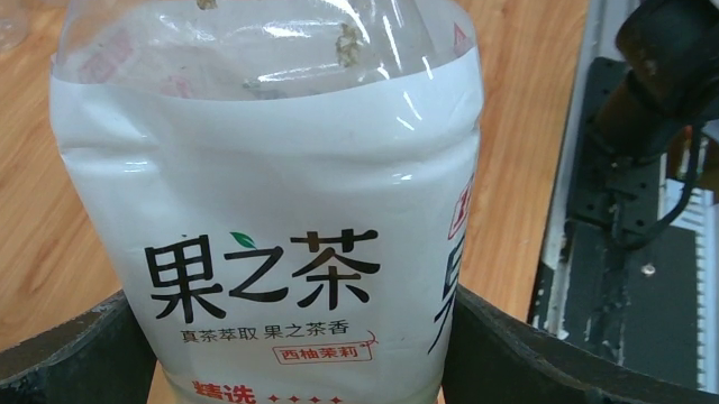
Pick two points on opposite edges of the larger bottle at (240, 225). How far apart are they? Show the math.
True span ≈ 6.7 cm
Opposite edges: (94, 225), (465, 225)
Apparent span = 465 - 94 = 371 px
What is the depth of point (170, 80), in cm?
7.4
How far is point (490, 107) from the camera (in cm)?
46.4
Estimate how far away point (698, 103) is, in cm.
33.7
